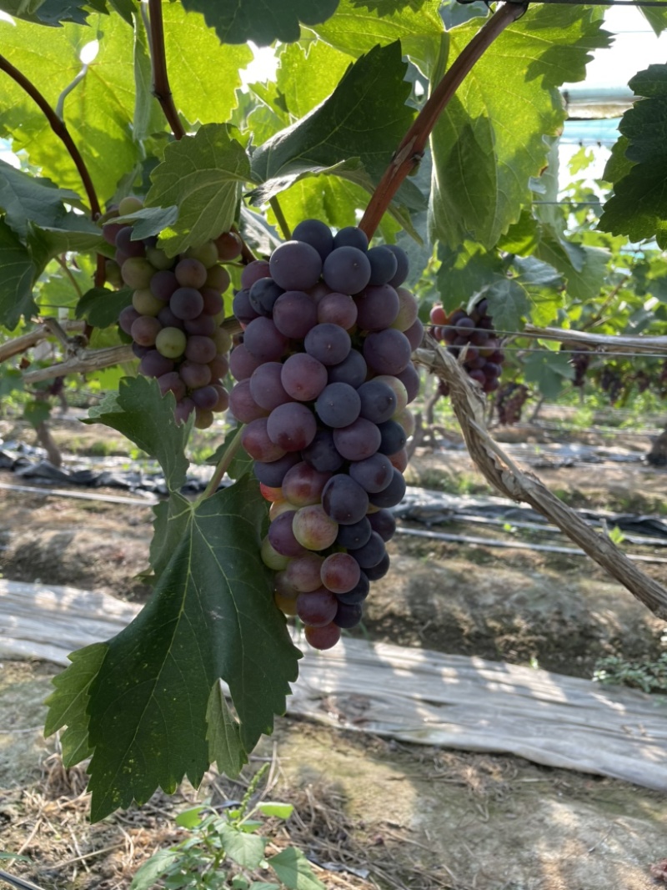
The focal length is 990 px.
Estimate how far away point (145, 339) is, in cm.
64.7
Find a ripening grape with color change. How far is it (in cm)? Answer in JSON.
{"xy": [325, 415], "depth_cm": 43.5}
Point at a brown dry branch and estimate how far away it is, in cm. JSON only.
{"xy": [82, 362], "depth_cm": 69.9}
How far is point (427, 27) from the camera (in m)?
0.503
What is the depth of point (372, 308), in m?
0.445
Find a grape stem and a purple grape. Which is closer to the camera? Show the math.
Grape stem: at (223, 465), depth ≈ 50.5 cm
Purple grape: at (295, 265), depth ≈ 43.5 cm
Comparison: 43.5 < 50.5
Closer: purple grape
